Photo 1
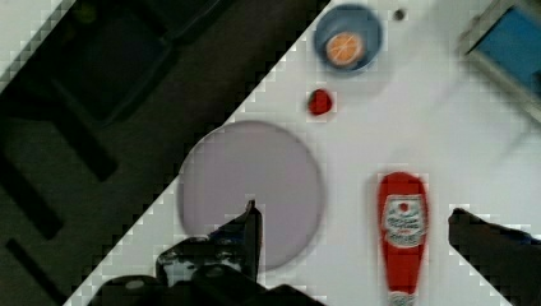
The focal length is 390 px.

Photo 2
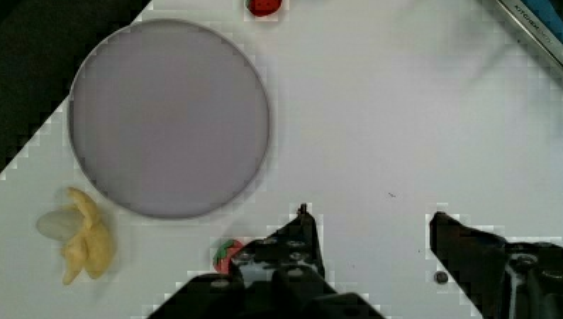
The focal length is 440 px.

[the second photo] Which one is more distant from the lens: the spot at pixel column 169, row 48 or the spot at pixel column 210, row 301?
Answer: The spot at pixel column 169, row 48
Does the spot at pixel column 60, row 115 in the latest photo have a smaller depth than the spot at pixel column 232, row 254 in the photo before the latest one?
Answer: No
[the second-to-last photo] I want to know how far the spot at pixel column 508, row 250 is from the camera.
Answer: ~129 mm
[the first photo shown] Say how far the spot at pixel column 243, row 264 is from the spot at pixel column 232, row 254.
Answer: ~4 mm
